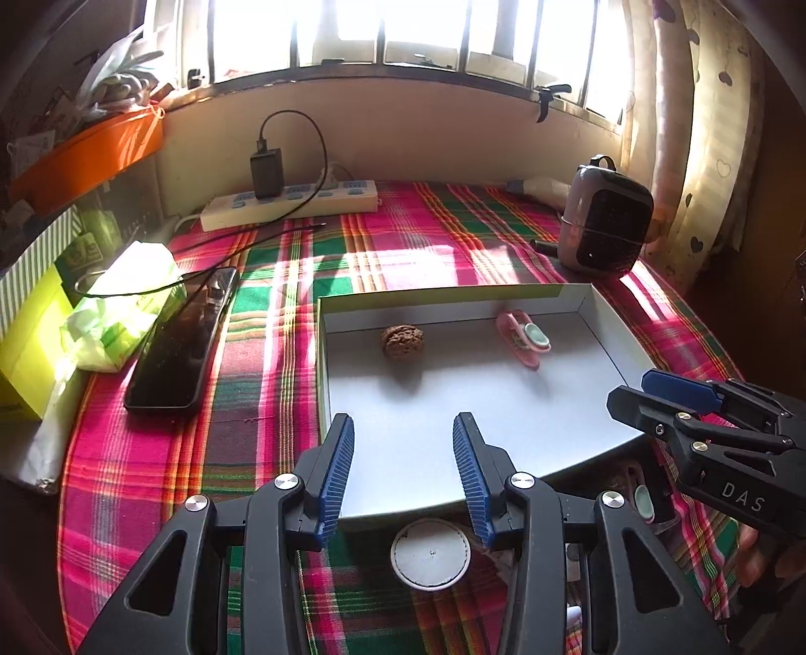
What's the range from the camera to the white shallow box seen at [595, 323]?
25.0 centimeters, roughly.
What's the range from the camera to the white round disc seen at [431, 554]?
10.8 centimeters, roughly.
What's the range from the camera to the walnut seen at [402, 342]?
20.1 centimeters, roughly.
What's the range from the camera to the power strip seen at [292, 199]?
36.5 centimeters, roughly.
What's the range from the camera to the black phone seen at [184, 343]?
20.8 centimeters, roughly.
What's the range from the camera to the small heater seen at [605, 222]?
27.3 centimeters, roughly.
